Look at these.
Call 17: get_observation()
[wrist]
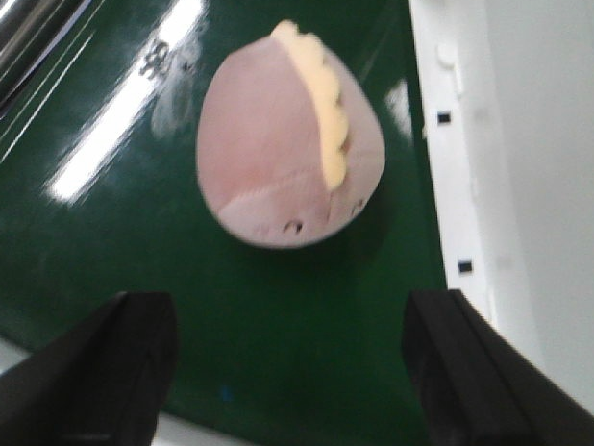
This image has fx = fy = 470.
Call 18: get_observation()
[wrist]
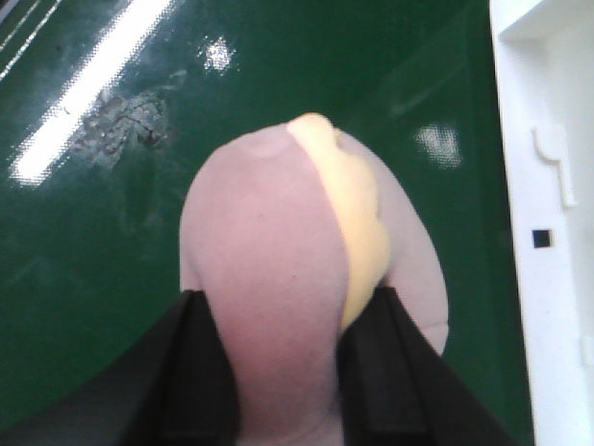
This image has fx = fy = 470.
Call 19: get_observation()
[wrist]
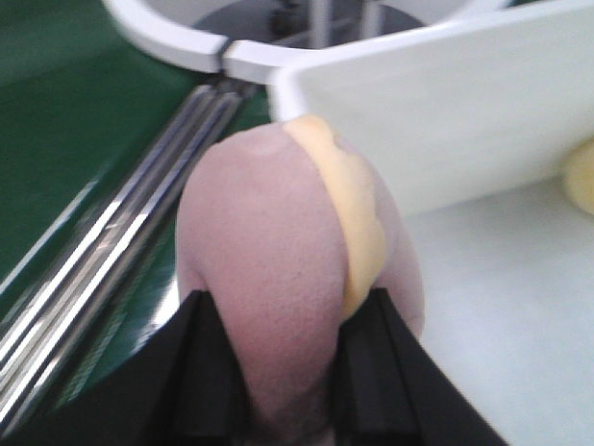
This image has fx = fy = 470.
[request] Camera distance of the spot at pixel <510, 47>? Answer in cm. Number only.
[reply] 28.6
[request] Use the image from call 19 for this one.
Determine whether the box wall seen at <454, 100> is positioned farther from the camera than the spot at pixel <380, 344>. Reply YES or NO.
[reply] YES.
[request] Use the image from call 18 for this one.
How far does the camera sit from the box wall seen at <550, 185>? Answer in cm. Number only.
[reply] 18.1
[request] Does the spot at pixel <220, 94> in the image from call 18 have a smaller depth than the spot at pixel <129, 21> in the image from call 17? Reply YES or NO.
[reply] YES.
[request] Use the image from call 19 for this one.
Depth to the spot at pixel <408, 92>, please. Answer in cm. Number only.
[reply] 30.0
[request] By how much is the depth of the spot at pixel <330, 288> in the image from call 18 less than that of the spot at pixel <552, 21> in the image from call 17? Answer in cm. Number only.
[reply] 7.2
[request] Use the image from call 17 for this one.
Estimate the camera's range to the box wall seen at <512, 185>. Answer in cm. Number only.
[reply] 22.3
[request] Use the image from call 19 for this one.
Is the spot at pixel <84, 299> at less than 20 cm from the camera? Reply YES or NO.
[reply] NO.
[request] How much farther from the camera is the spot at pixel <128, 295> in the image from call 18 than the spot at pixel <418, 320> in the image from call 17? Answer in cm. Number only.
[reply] 10.3
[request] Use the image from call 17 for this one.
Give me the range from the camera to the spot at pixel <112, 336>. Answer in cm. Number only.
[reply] 9.0
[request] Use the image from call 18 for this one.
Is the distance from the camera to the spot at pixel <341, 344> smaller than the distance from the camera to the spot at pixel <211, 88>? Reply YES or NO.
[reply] YES.
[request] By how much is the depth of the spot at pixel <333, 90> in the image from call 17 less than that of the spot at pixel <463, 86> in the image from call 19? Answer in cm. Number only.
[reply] 11.4
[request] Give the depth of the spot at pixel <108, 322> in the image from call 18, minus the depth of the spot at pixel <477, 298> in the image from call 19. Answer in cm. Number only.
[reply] -18.7
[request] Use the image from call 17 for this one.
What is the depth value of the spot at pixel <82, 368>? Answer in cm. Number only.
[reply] 8.0
